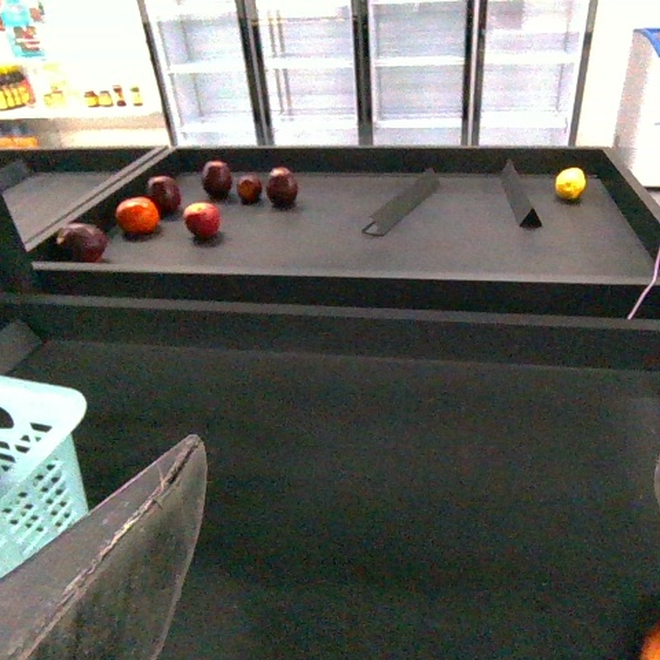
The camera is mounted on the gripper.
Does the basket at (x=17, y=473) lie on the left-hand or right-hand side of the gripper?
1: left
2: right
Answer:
1: left
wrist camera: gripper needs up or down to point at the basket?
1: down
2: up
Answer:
1: down
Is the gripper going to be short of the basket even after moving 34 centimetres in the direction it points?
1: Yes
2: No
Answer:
2: No
